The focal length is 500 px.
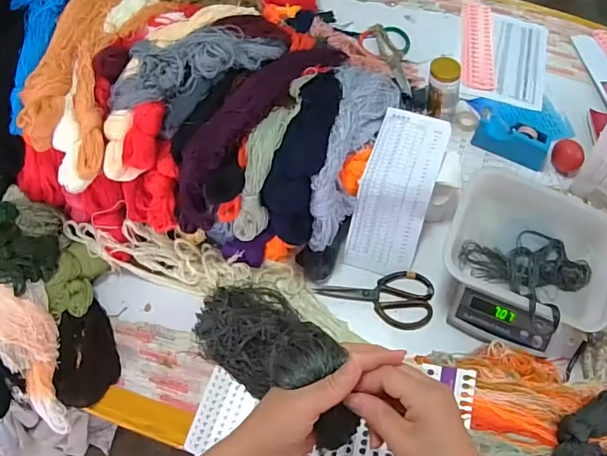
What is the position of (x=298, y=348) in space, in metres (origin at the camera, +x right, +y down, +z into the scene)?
(-0.004, 0.094, 0.382)

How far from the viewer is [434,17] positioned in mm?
1124

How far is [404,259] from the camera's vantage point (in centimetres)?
84.8

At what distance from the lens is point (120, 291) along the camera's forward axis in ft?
2.975

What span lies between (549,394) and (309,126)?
0.572 m

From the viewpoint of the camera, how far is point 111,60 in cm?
73.4

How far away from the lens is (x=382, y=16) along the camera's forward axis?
113.4 centimetres

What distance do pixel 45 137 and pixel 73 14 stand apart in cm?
25.6

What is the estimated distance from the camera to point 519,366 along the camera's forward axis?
2.359 ft

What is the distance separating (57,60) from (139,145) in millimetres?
244

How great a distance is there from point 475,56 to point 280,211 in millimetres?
637

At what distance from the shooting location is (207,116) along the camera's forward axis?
0.765m

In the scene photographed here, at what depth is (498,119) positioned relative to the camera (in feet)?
2.989

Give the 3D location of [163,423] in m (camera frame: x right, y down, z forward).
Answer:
(-0.244, 0.328, 0.783)

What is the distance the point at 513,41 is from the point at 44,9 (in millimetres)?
1017

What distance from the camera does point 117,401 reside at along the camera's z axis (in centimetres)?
80.6

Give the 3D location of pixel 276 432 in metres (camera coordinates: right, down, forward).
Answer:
(-0.021, 0.150, 0.346)
